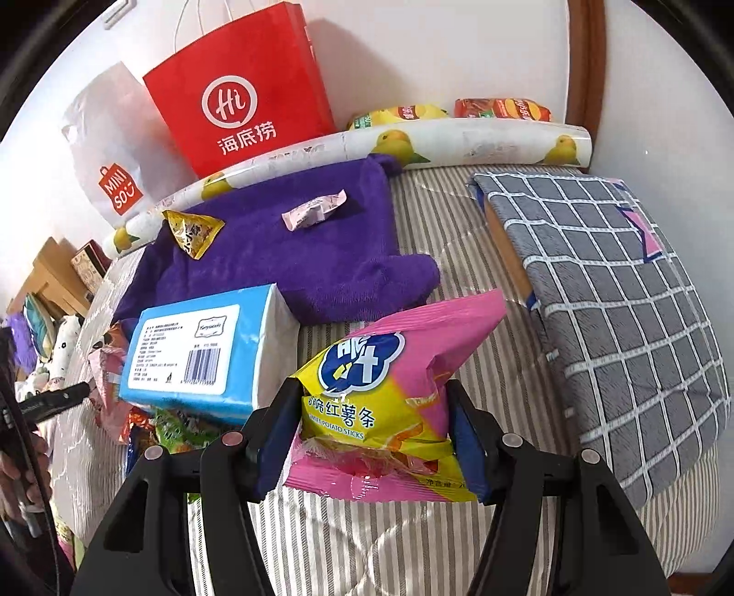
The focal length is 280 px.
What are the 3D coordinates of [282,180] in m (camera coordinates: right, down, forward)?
(-0.116, -0.170, 0.325)

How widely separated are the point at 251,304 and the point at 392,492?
141mm

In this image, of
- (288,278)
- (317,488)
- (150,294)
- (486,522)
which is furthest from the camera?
(150,294)

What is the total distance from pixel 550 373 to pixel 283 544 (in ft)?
0.743

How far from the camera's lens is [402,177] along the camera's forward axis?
34.0 centimetres

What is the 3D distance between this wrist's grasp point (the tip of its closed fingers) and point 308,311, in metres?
0.103

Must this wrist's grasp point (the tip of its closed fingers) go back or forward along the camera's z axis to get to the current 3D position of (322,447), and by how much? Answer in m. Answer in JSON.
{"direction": "back", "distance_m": 0.031}

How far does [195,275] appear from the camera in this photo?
29.6cm

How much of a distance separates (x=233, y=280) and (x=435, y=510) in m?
0.280

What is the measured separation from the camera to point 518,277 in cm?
21.6

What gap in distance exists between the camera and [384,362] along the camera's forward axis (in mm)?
89

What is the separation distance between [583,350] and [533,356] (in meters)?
0.046

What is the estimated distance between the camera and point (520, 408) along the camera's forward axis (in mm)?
168

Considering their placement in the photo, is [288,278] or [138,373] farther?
[288,278]

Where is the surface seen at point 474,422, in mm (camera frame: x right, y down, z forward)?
(31, 34, 79)

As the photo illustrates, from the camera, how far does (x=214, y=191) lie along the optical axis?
1.066 ft

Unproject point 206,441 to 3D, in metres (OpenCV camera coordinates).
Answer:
(-0.119, 0.092, 0.161)

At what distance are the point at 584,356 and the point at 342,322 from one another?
182 mm

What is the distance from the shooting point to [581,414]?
0.415ft

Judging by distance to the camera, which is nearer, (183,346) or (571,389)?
(571,389)

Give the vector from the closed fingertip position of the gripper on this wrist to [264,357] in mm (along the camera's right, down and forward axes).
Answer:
(-66, -9, 30)

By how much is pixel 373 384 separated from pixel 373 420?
1.2cm

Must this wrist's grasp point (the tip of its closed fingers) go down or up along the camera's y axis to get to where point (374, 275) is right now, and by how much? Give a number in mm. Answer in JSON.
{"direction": "up", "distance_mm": 63}

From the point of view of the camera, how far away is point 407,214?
29.6 cm

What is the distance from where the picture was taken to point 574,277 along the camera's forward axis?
6.82 inches

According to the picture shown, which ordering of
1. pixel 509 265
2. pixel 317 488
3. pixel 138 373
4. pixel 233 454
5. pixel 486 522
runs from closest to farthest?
1. pixel 233 454
2. pixel 317 488
3. pixel 486 522
4. pixel 138 373
5. pixel 509 265

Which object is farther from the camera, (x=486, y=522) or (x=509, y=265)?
(x=509, y=265)
